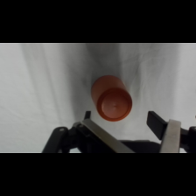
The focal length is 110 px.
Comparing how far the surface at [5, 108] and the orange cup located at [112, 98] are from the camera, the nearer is the orange cup located at [112, 98].
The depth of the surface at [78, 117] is 25.3cm.
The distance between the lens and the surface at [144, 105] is 25.1cm.
